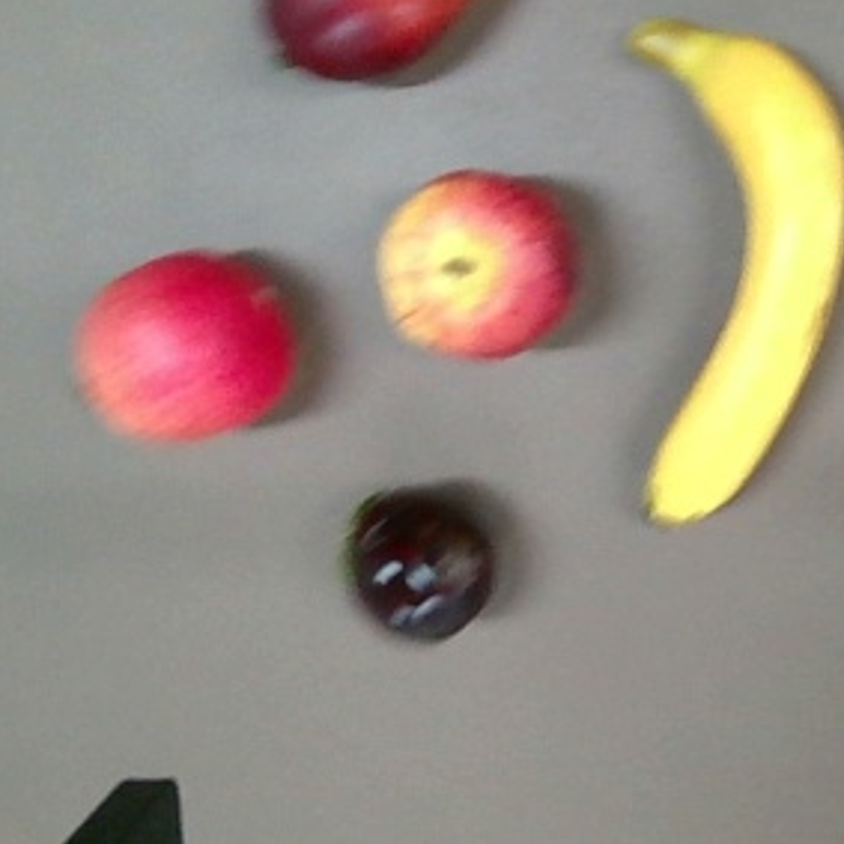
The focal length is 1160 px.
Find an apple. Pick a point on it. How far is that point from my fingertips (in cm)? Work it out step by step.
Where the fingertips would meet: pixel (521, 843), depth ≈ 16.4 cm
Apple: pixel (183, 341), depth ≈ 42.9 cm
Forward = object depth - fingertip depth = 42.9 - 16.4 = 26.5 cm
Right of the fingertips ≈ -14.2 cm
Down from the fingertips ≈ -8.6 cm
Total distance = sqrt(forward^2 + right^2 + down^2) = sqrt(26.5^2 + (-14.2)^2 + (-8.6)^2) = 31.3 cm
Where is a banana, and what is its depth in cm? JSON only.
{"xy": [767, 108], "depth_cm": 40.9}
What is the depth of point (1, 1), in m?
0.489
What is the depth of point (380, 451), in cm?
49.4
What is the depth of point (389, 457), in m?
0.493
